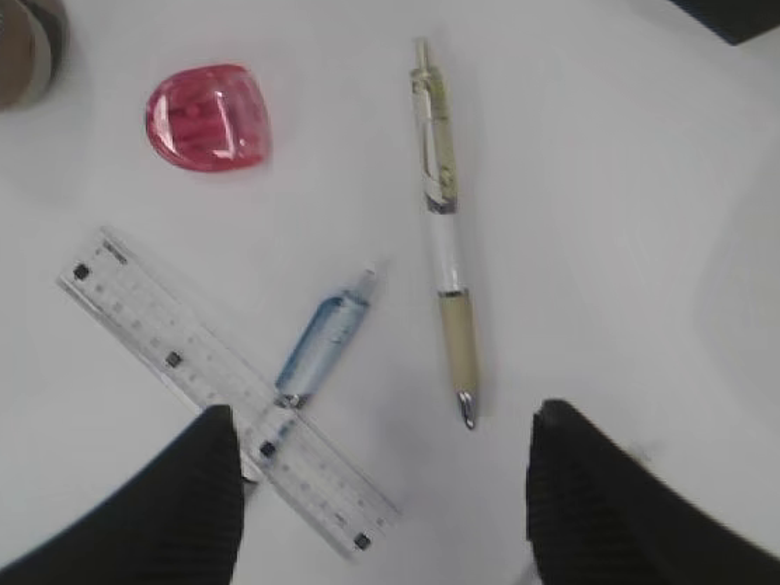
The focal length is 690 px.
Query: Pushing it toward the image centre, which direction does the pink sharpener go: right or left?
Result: right
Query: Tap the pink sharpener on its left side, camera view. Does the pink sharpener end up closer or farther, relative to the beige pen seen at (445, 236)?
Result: closer
